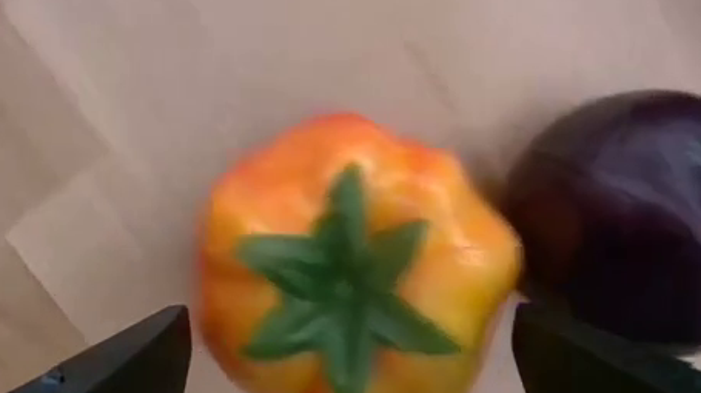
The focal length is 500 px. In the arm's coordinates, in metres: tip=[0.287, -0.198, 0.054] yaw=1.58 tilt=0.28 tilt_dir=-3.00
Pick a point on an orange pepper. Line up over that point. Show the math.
Orange pepper: pixel (345, 268)
Going straight down, the gripper lands at: (347, 338)
Error right in the image ≈ -0.001 m
Error up in the image ≈ 0.016 m
Image right, in the arm's axes = (cos(yaw), sin(yaw)) = (cos(1.58), sin(1.58)) = (-0.009, 1.000)
Image up, in the arm's axes = (-sin(yaw), cos(yaw)) = (-1.000, -0.009)
Move = error right × image right + error up × image up = -0.001 × (-0.009, 1.000) + 0.016 × (-1.000, -0.009) = (-0.016, -0.001) m
New position = tip + move = (0.287, -0.198) + (-0.016, -0.001) = (0.271, -0.199) m
Distance to move = √((-0.016)² + (-0.001)²) = 0.016 m
Lined up to begin with (within 0.02 m)? 0.016 < 0.02, so yes
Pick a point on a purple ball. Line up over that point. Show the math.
Purple ball: pixel (663, 214)
Going straight down, the gripper lands at: (347, 338)
Error right in the image ≈ 0.069 m
Error up in the image ≈ 0.027 m
Image right, in the arm's axes = (cos(yaw), sin(yaw)) = (cos(1.58), sin(1.58)) = (-0.009, 1.000)
Image up, in the arm's axes = (-sin(yaw), cos(yaw)) = (-1.000, -0.009)
Move = error right × image right + error up × image up = 0.069 × (-0.009, 1.000) + 0.027 × (-1.000, -0.009) = (-0.028, 0.069) m
New position = tip + move = (0.287, -0.198) + (-0.028, 0.069) = (0.259, -0.129) m
Distance to move = √((-0.028)² + 0.069²) = 0.074 m
Lined up to begin with (within 0.02 m)? 0.074 ≥ 0.02, so no
